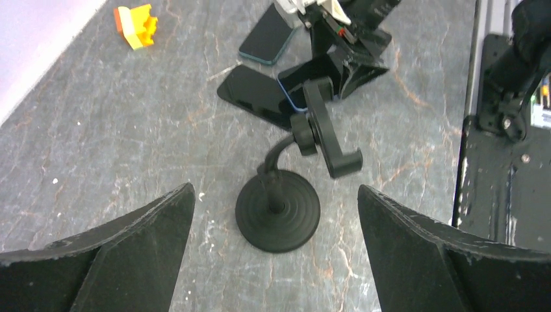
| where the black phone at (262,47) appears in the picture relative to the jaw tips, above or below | above |
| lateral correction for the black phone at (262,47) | left: 25 mm |
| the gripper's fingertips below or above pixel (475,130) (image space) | below |
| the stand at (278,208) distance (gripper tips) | 207 mm |
